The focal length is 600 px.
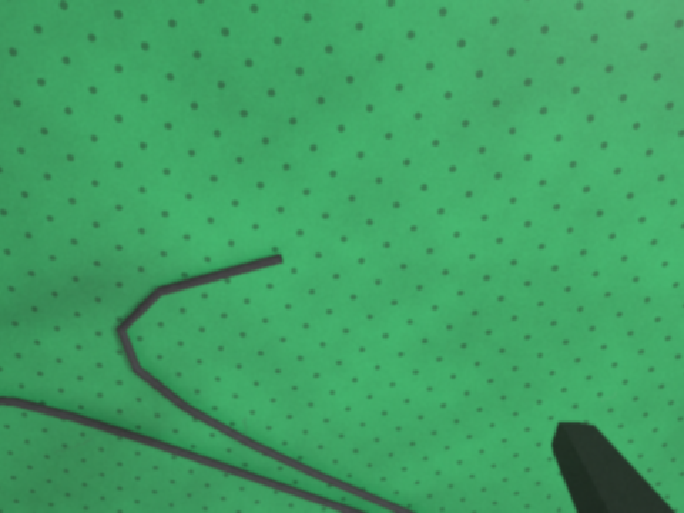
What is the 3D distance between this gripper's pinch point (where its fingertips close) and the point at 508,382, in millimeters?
132

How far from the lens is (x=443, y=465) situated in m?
0.220

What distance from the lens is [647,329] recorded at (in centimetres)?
19.3

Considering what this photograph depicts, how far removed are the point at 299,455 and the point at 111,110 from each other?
13.3cm

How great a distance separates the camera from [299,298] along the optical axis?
18.3cm

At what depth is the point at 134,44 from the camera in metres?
0.145

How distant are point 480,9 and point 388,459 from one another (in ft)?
0.500

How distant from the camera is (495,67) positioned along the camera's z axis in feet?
0.498

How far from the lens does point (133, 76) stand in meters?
0.149

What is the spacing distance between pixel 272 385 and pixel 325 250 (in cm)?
5.4

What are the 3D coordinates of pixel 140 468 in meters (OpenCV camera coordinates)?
(-0.073, 0.077, 0.215)

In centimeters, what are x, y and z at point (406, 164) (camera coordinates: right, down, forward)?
(1.8, -2.5, 16.3)

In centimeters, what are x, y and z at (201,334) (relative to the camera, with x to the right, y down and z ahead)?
(-4.4, 2.5, 18.8)

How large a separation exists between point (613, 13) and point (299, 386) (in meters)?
0.140

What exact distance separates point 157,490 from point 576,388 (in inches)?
6.10

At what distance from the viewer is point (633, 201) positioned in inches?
6.75

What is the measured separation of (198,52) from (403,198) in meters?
0.066

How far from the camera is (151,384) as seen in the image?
0.193 m

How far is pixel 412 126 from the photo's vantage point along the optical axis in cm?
15.8
